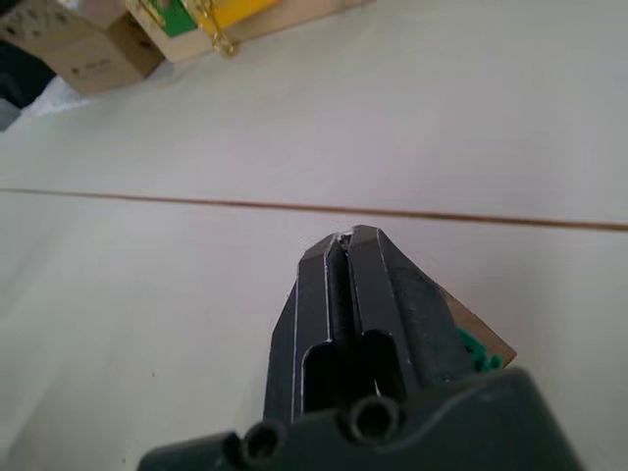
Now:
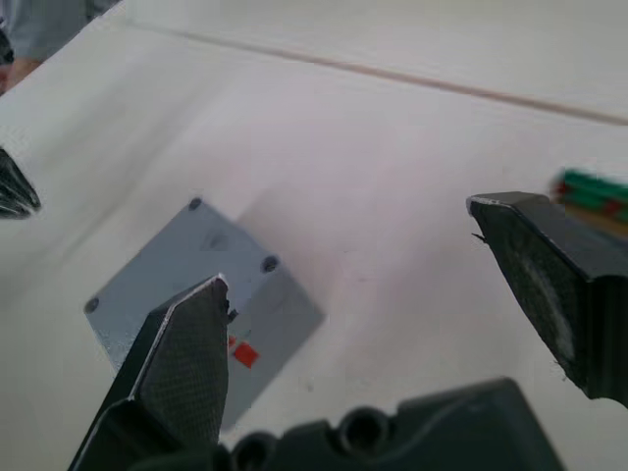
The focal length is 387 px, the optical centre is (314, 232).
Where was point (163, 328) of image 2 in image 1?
on the gripper
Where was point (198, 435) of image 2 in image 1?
on the gripper
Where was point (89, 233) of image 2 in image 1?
out of view
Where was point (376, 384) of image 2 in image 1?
out of view
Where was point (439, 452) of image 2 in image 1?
on the gripper
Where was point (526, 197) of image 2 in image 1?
on the gripper
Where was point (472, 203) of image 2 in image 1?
on the gripper
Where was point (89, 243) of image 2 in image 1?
out of view
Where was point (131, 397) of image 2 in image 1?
on the gripper
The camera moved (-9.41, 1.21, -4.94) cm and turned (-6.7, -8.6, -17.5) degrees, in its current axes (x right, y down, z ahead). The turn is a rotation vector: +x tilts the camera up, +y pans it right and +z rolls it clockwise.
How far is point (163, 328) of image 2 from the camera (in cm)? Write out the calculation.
Match in image 1: it moves with the camera, so can't triangulate
Estimated depth ≈ 7.4 cm
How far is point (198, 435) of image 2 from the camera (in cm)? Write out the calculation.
Match in image 1: it moves with the camera, so can't triangulate
Estimated depth ≈ 7.0 cm
